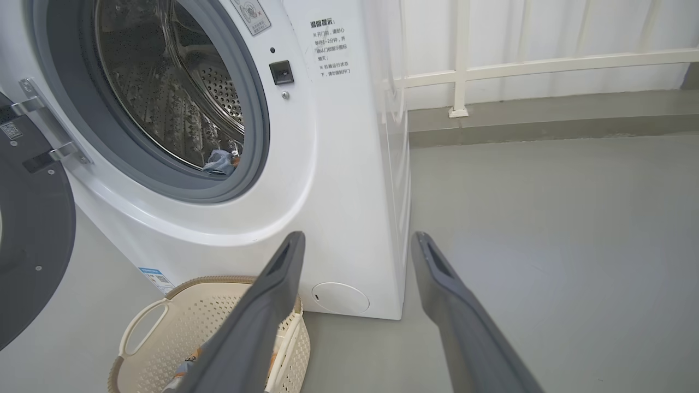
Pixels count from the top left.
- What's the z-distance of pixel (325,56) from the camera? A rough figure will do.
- 10 inches.
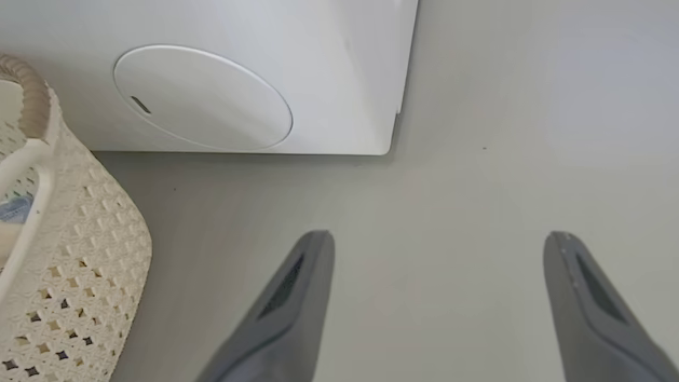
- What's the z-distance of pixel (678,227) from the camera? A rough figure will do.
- 12 inches.
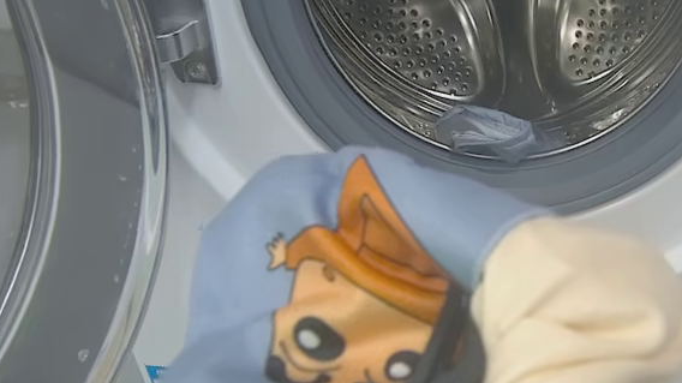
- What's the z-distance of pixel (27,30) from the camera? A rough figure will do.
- 10 inches.
